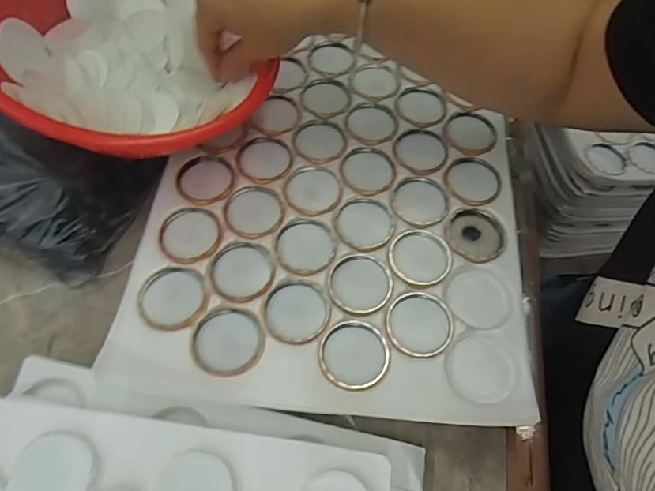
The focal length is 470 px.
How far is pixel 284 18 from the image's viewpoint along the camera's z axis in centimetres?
32.4

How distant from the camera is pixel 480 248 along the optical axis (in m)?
0.388

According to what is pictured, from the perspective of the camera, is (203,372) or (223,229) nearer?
(203,372)

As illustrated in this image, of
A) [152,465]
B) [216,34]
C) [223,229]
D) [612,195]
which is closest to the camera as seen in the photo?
[152,465]

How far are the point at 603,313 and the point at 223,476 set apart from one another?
28.8 centimetres

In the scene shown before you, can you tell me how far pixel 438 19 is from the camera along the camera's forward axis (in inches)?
12.58

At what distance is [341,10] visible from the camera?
1.054 feet

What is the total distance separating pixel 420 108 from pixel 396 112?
2.6 centimetres

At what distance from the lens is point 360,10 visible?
31.2 centimetres

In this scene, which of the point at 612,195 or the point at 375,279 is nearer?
the point at 375,279

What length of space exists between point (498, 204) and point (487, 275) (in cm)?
6.9

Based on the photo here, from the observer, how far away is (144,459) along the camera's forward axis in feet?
1.035

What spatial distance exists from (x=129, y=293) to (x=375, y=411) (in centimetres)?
20.3

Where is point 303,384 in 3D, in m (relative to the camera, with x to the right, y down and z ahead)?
(-0.016, 0.097, 0.330)

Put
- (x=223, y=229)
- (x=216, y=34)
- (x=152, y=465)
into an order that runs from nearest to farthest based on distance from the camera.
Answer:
(x=152, y=465), (x=216, y=34), (x=223, y=229)

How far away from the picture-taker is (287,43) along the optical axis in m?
0.343

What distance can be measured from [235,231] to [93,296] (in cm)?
13.0

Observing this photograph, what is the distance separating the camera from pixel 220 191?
410mm

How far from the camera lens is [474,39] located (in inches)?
12.91

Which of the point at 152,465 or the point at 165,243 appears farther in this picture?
the point at 165,243

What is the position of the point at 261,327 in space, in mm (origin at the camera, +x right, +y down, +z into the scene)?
(-49, 61, 351)

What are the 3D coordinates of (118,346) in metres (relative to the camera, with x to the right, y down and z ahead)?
(-0.146, 0.071, 0.332)

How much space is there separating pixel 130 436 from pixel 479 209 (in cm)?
32.1
